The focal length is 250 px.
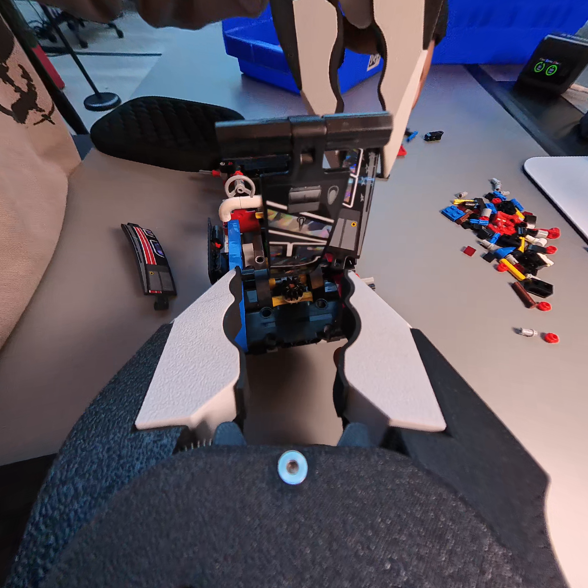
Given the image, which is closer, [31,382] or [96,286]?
[31,382]

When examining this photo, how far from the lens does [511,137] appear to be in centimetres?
33.8

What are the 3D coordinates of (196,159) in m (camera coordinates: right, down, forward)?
(-0.110, -0.151, 0.278)

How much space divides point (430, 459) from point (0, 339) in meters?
0.261

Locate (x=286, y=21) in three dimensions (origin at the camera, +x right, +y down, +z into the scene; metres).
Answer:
(-0.005, -0.161, 0.146)

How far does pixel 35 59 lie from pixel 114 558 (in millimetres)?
931

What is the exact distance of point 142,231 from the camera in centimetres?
22.5

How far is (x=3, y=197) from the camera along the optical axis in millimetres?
187

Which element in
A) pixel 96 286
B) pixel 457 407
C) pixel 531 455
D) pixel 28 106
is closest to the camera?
pixel 457 407

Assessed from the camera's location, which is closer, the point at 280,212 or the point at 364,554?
the point at 364,554

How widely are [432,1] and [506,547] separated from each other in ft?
0.689

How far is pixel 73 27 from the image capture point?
8.177 ft

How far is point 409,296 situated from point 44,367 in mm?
272

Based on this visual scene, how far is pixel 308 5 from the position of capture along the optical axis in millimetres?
140

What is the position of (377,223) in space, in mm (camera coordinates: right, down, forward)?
(83, -71, 248)

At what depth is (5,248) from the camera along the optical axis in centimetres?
18.2

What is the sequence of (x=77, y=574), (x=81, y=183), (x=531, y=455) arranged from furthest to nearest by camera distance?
(x=81, y=183) > (x=531, y=455) > (x=77, y=574)

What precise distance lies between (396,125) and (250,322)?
14.8 cm

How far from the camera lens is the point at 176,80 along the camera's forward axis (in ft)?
1.375

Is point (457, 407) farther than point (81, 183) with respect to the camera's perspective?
No

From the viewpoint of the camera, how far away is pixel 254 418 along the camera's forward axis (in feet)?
0.509

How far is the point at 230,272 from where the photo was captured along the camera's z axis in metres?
0.125
